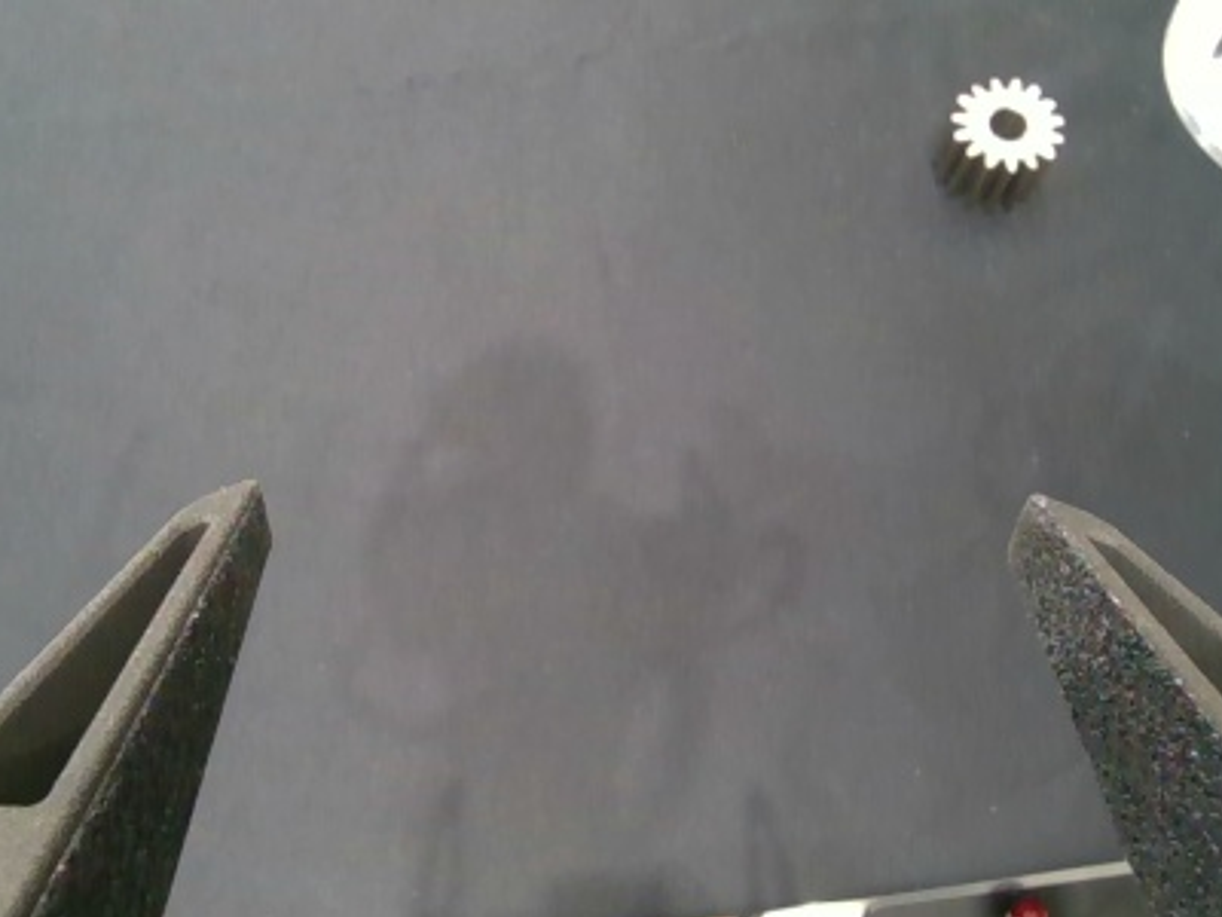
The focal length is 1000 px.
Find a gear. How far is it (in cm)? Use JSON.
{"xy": [1003, 136], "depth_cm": 38.9}
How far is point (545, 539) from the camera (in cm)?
37.0
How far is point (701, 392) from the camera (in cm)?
38.4
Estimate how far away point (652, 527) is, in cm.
37.1
